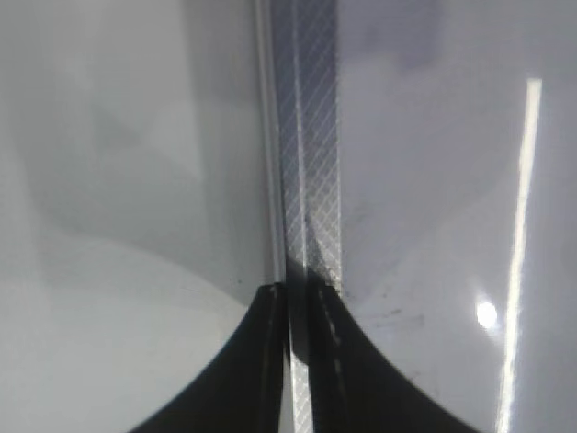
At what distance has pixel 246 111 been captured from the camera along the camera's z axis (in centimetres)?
9.9

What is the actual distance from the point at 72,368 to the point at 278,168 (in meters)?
0.072

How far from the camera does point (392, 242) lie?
0.116 meters

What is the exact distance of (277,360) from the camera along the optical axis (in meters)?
0.092

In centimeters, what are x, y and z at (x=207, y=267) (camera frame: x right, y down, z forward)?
(-2.0, 1.3, 11.4)

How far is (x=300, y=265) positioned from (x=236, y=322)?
0.028 meters

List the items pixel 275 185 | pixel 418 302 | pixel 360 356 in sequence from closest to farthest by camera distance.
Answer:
pixel 360 356 < pixel 275 185 < pixel 418 302

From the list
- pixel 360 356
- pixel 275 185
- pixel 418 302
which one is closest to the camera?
pixel 360 356

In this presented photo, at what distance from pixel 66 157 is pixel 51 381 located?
57 mm

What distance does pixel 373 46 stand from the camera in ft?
0.320

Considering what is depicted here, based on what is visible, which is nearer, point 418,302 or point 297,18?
point 297,18

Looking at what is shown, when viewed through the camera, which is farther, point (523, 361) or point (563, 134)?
point (523, 361)

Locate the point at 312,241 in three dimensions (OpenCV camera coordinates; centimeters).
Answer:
(0.6, 0.6, 10.8)

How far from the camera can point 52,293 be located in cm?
10.7

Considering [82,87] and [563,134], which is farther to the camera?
[563,134]

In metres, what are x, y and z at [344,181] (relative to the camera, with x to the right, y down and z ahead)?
(0.013, -0.008, 0.107)

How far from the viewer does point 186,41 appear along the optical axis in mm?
91

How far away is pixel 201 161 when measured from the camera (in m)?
0.101

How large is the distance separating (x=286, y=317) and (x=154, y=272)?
3.4 centimetres

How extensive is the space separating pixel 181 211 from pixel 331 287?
0.138 feet

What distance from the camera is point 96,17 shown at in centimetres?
9.1

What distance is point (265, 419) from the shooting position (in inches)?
2.55

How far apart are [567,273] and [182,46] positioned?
0.409 feet
